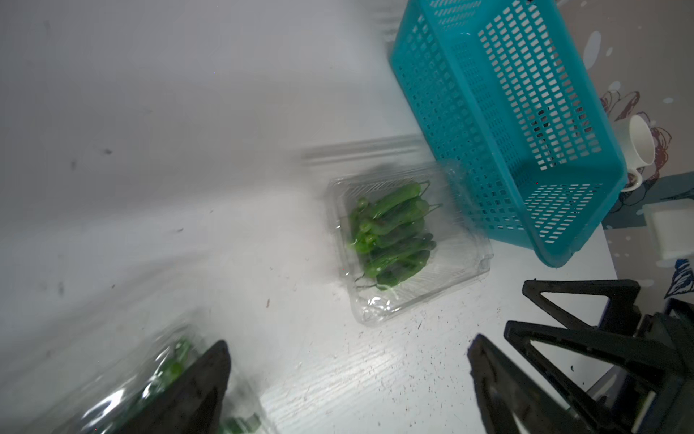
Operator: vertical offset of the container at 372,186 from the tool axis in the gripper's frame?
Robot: 2.4 cm down
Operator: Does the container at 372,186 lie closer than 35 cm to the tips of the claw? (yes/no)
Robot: Yes
